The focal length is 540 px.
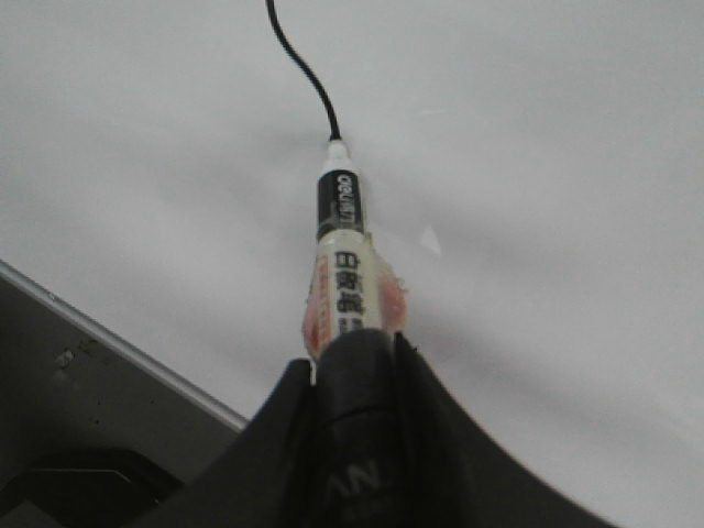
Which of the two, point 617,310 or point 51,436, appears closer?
point 617,310

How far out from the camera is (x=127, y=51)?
0.235 metres

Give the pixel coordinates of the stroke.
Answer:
(299, 66)

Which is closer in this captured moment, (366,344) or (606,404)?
(366,344)

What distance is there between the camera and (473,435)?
0.079 m

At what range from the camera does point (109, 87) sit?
0.801ft

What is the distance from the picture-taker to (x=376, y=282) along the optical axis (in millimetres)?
150

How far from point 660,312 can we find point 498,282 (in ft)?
0.189

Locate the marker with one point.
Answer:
[343,265]

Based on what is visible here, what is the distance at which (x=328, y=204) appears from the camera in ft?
0.583

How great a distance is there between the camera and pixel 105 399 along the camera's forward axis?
1.046 meters

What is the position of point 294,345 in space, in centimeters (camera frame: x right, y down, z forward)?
(-2.8, 4.9, 28.2)

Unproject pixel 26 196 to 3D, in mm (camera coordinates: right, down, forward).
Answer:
(-185, -32, 315)

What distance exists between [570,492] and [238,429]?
0.201m

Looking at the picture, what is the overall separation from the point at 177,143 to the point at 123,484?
0.825 meters

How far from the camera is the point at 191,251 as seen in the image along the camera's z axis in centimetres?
27.5

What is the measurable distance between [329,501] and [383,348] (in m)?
0.053

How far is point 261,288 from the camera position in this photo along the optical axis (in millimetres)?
267

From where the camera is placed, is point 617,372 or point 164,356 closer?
point 617,372
